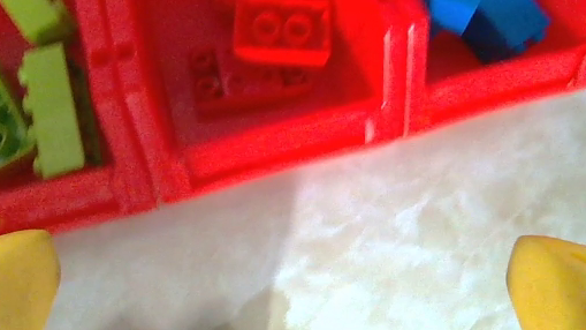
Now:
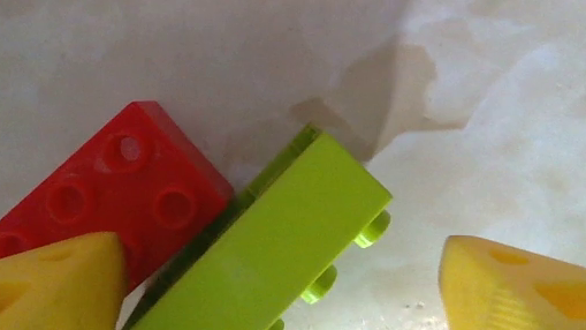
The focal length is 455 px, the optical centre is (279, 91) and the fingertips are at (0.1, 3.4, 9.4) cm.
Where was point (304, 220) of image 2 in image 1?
out of view
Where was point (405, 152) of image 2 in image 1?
out of view
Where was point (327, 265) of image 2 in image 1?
out of view
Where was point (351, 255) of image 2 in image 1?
out of view
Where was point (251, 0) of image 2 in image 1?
[193, 269]
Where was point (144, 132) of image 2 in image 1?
out of view
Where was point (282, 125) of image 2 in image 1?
out of view
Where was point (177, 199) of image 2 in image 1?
out of view
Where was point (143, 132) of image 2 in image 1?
out of view
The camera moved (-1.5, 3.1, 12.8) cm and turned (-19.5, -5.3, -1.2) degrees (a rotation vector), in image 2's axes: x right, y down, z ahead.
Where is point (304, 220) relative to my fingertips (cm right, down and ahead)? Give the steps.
In image 1: out of view, so can't triangulate
Estimated depth ≈ 8.8 cm
Right of the camera = (x - centre x) · depth / focal length = (304 - 279) · 8.8 / 455 = 0.5 cm
Down from the camera = (y - centre y) · depth / focal length = (220 - 91) · 8.8 / 455 = 2.5 cm
Offset = (right, down, depth) - fingertips = (0.5, 2.5, 8.8) - (0.1, 3.4, 9.4) = (0.4, -0.9, -0.6) cm
Would closing now pinch that exact spot? maybe
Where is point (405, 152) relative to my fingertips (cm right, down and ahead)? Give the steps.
In image 1: out of view, so can't triangulate
Estimated depth ≈ 11.9 cm
Right of the camera = (x - centre x) · depth / focal length = (405 - 279) · 11.9 / 455 = 3.3 cm
Down from the camera = (y - centre y) · depth / focal length = (152 - 91) · 11.9 / 455 = 1.6 cm
Offset = (right, down, depth) - fingertips = (3.3, 1.6, 11.9) - (0.1, 3.4, 9.4) = (3.2, -1.8, 2.5) cm
Would closing now pinch that exact spot? no
